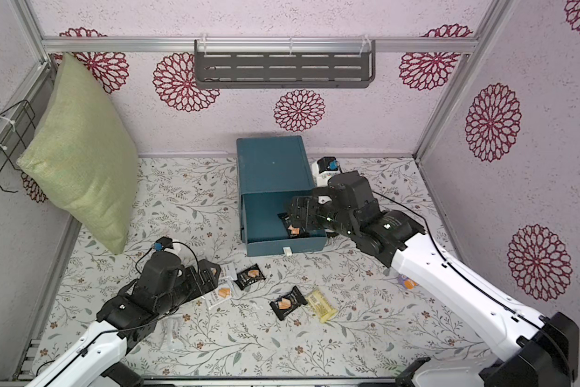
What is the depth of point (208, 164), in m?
1.229
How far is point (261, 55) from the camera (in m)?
0.960
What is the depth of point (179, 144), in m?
1.245
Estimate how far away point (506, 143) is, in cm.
89.0
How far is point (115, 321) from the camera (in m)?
0.564
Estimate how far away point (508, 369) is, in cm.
42.4
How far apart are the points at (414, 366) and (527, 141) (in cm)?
58.8
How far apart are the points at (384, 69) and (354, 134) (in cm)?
25.3
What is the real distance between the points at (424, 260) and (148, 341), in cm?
65.2
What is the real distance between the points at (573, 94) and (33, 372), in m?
1.314
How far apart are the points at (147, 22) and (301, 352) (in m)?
0.925
